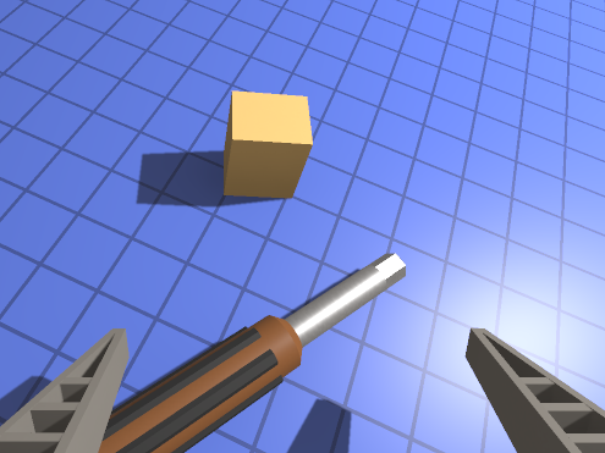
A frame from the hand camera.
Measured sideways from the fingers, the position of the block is eight millimetres to the left.
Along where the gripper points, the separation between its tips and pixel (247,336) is nine millimetres.
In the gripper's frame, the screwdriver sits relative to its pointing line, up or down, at eleven millimetres down.
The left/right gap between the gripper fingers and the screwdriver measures nineteen millimetres to the left.
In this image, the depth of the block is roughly one hundred forty-nine millimetres.
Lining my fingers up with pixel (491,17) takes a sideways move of one hundred nineteen millimetres to the right.
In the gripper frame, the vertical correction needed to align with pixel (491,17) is seventy-eight millimetres up.
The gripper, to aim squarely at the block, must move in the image up.
